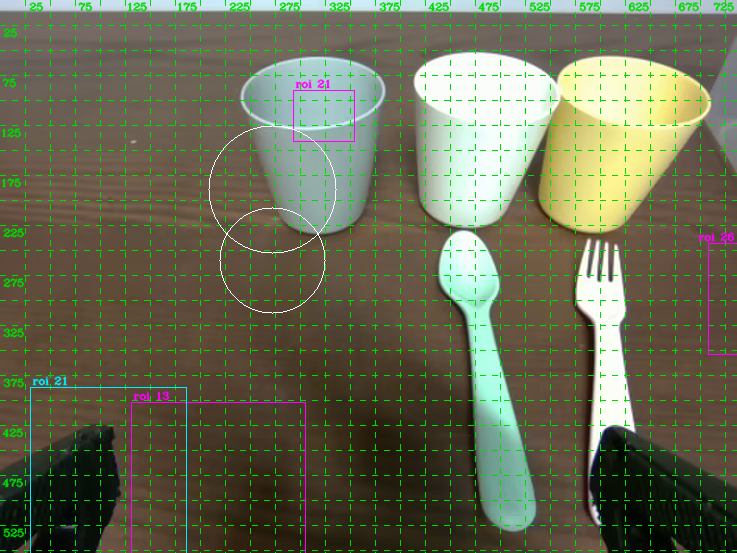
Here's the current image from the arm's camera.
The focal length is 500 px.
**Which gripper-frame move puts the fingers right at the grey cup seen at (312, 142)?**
Left by 1.7 cm, up by 2.3 cm, forward by 18.2 cm.

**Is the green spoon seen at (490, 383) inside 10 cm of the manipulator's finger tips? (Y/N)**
N.

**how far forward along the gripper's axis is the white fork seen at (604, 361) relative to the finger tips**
13.0 cm.

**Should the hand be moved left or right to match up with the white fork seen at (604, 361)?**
Right.

